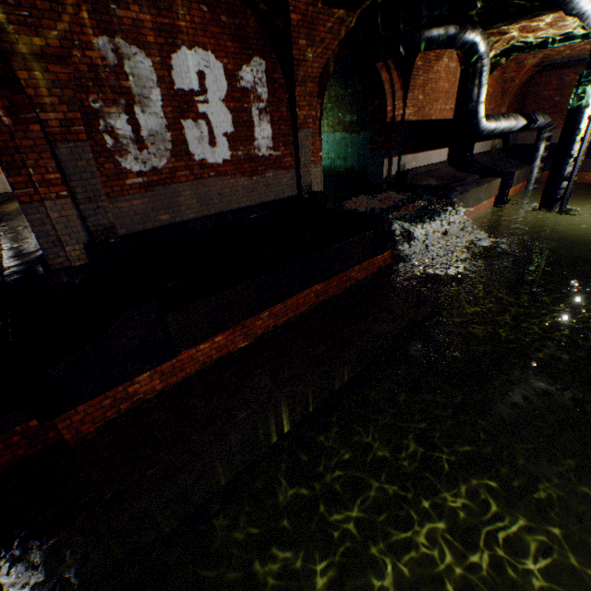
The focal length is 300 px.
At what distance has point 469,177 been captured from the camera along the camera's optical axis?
12.4m

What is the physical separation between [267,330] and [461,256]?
10.0 m

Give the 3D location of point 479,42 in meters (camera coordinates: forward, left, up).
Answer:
(7.23, -4.51, 6.21)

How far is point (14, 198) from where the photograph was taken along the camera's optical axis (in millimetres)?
18438

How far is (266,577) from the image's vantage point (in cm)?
541

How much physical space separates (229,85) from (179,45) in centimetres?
107

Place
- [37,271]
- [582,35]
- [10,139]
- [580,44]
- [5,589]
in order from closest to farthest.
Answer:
[5,589] < [10,139] < [37,271] < [582,35] < [580,44]

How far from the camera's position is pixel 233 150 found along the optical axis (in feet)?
21.4

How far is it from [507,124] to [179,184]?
35.4 feet

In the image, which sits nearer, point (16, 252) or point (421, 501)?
point (421, 501)

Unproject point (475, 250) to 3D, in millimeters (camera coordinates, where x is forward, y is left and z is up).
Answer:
(13211, -8030, 2002)

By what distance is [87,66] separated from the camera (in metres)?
4.52

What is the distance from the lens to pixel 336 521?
6172mm

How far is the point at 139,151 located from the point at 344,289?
16.4 ft

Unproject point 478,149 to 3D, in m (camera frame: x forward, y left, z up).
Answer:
(15.72, -9.75, 7.79)

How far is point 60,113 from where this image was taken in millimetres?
4309

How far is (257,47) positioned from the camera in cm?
619

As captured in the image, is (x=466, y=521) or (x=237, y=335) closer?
(x=237, y=335)

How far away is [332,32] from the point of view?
641 cm

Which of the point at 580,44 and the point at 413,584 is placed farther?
the point at 580,44

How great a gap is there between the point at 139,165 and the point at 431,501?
9.17m

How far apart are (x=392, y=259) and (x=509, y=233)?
41.3 feet

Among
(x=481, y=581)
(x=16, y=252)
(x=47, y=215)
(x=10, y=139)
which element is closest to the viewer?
(x=10, y=139)
